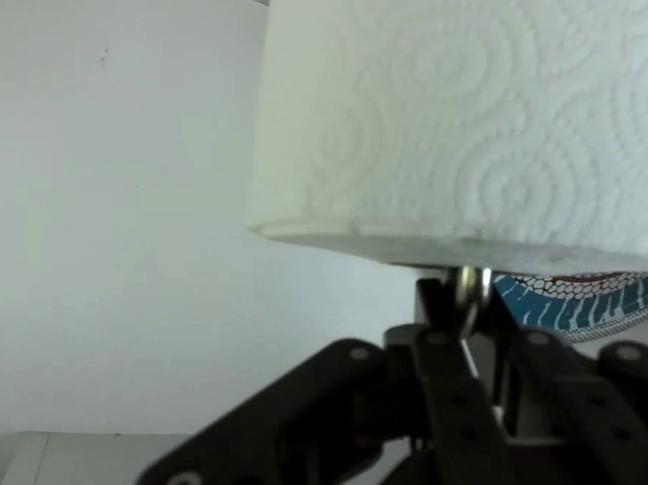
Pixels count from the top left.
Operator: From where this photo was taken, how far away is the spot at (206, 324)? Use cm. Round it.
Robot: Approximately 50 cm.
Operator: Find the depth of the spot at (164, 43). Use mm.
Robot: Somewhere near 444 mm.
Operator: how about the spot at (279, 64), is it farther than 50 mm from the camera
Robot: yes
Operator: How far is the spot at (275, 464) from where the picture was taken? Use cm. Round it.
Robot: The spot at (275, 464) sits about 9 cm away.
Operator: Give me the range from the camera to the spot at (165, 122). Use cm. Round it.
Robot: It's 46 cm away.
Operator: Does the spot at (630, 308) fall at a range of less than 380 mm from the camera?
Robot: no
